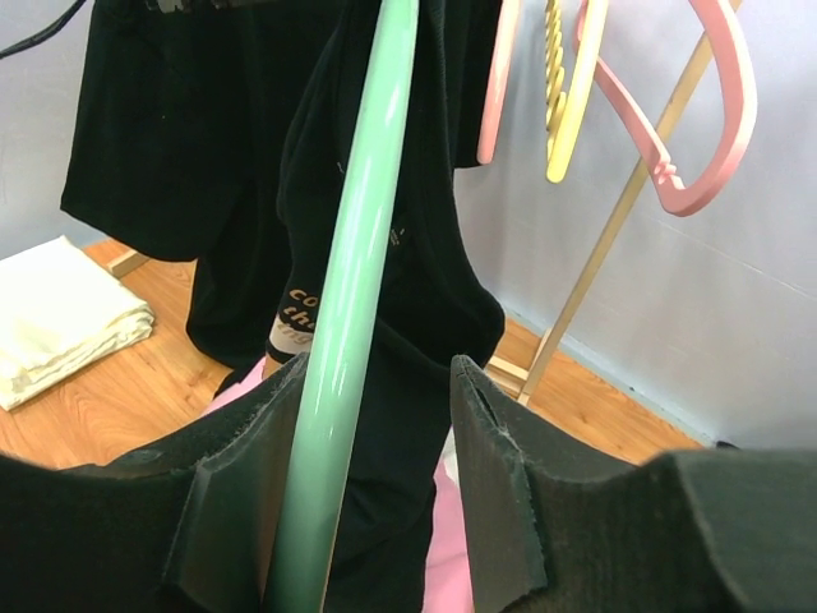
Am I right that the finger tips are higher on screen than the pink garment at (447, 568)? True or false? True.
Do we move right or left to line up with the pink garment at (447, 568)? Aligning the TCP with the pink garment at (447, 568) requires a shift to the right.
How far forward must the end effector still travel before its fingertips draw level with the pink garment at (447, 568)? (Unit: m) The along-axis distance from the fingertips to the pink garment at (447, 568) works out to 0.011 metres.
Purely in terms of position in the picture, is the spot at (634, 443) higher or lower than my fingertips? In the picture, the spot at (634, 443) appears lower than the fingertips.
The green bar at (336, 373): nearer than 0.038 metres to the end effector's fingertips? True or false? False
